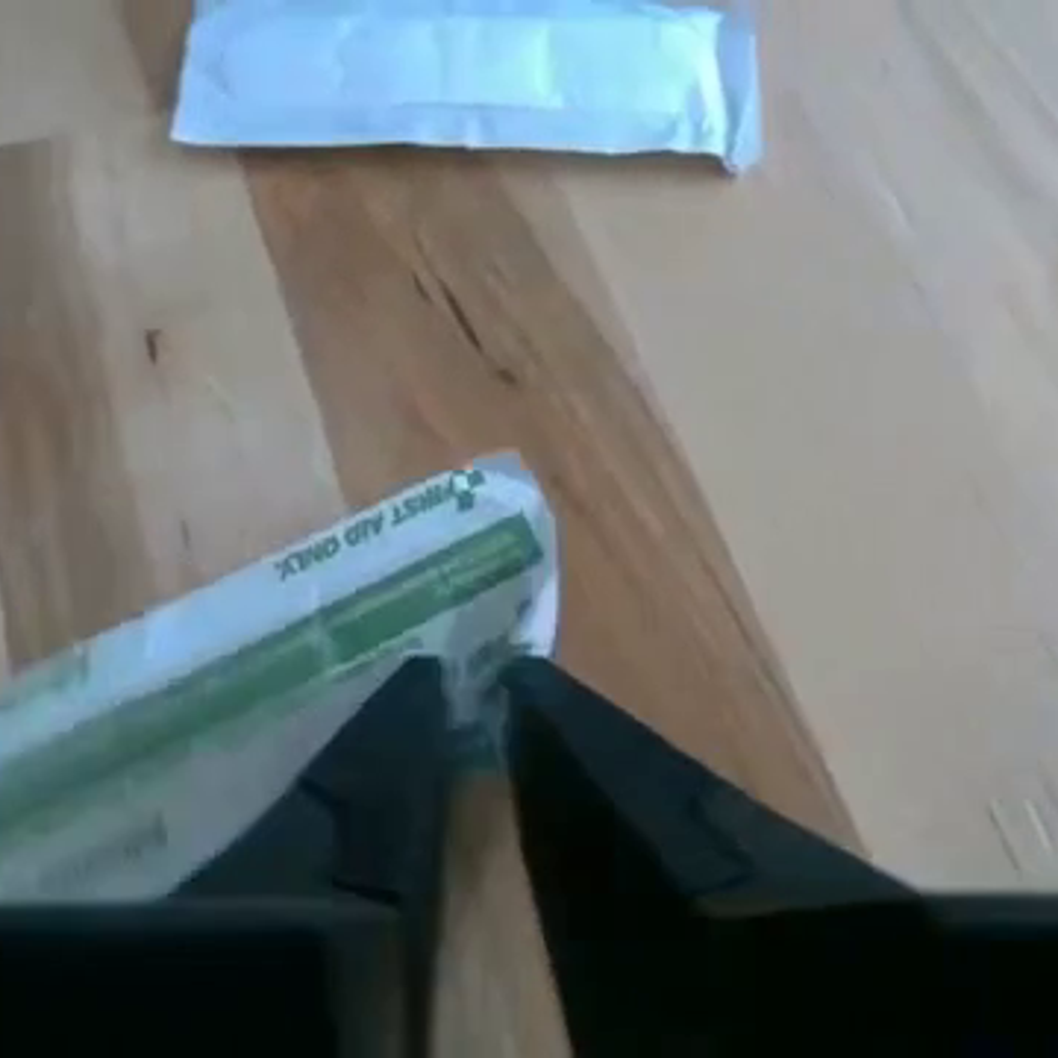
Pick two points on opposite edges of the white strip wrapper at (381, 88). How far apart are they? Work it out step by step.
Actual size ≈ 7.8 cm
Edges: (177, 88), (759, 88)
Apparent size = 759 - 177 = 582 px
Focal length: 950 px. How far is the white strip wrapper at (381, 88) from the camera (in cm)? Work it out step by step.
Distance = focal length · actual size / apparent size = 950 · 7.8 / 582 = 12.7 cm
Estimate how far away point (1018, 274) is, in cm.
11.9
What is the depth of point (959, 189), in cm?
12.4
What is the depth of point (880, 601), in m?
0.102
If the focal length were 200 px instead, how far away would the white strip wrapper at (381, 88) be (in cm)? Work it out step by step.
Distance = focal length · actual size / apparent size = 200 · 7.8 / 582 = 2.7 cm
